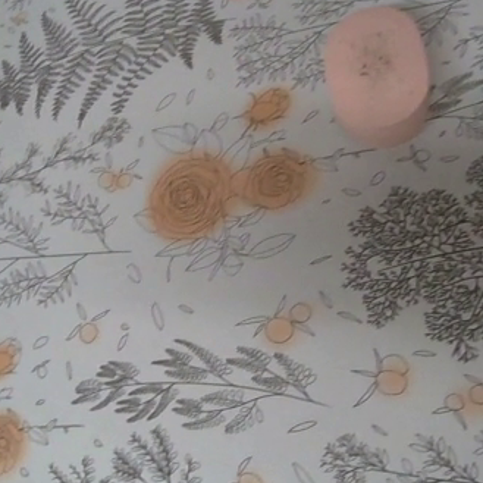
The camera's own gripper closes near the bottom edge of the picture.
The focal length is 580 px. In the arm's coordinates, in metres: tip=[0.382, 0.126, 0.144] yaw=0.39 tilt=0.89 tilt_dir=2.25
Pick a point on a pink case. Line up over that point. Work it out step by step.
Pink case: pixel (378, 74)
Spot straight below the gripper: (358, 472)
Offset right in the image ≈ 0.029 m
Offset up in the image ≈ 0.146 m
Image right, in the arm's axes = (cos(yaw), sin(yaw)) = (cos(0.39), sin(0.39)) = (0.925, 0.380)
Image up, in the arm's axes = (-sin(yaw), cos(yaw)) = (-0.380, 0.925)
Move = offset right × image right + offset up × image up = 0.029 × (0.925, 0.380) + 0.146 × (-0.380, 0.925) = (-0.029, 0.146) m
New position = tip + move = (0.382, 0.126) + (-0.029, 0.146) = (0.353, 0.272) m
Distance to move = √((-0.029)² + 0.146²) = 0.149 m
Lined up before moving (within 0.02 m)? 0.149 ≥ 0.02, so no
